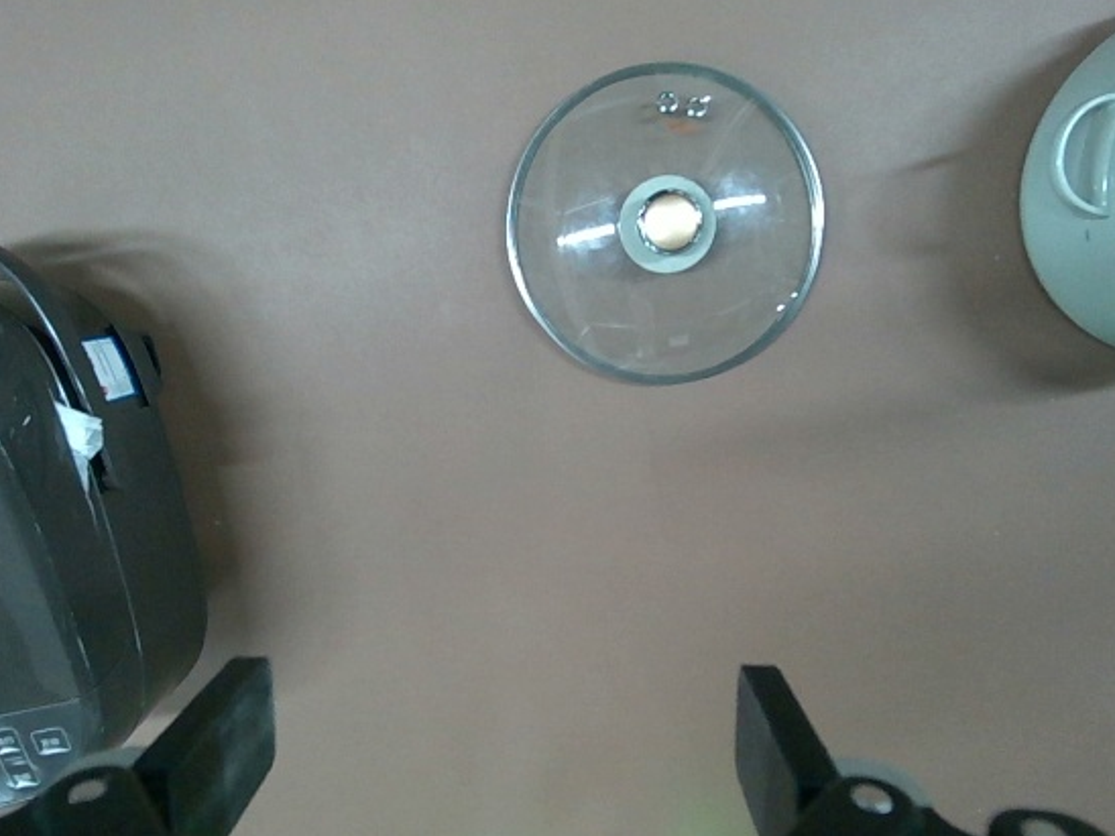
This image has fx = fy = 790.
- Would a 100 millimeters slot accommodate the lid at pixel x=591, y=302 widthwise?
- no
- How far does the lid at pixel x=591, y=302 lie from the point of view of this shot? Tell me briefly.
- The camera sees the lid at pixel x=591, y=302 at a depth of 24.3 inches.
